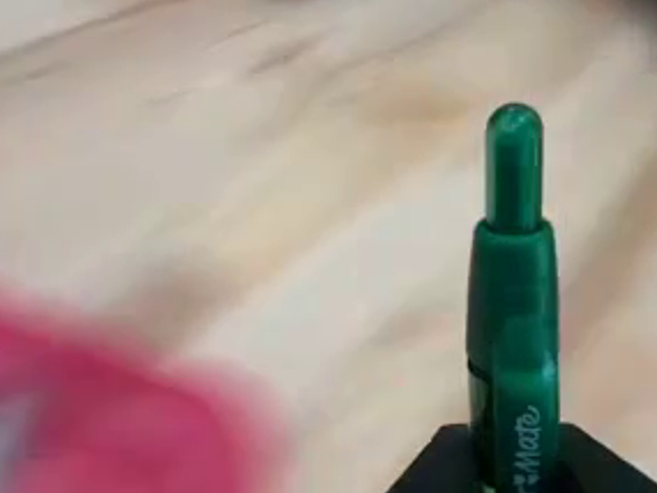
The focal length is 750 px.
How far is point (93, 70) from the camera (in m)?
0.306
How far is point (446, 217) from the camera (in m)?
0.374
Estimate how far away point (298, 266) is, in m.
0.315
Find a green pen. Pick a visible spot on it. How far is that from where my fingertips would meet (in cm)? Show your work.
Where the fingertips would meet: pixel (507, 461), depth ≈ 11.0 cm
Green pen: pixel (515, 275), depth ≈ 8.5 cm
Forward = object depth − fingertip depth = 8.5 − 11.0 = -2.5 cm
Right of the fingertips ≈ -0.1 cm
Down from the fingertips ≈ -2.5 cm
Straight-line distance = √(forward² + right² + down²) = √((-2.5)² + (-0.1)² + (-2.5)²) = 3.5 cm
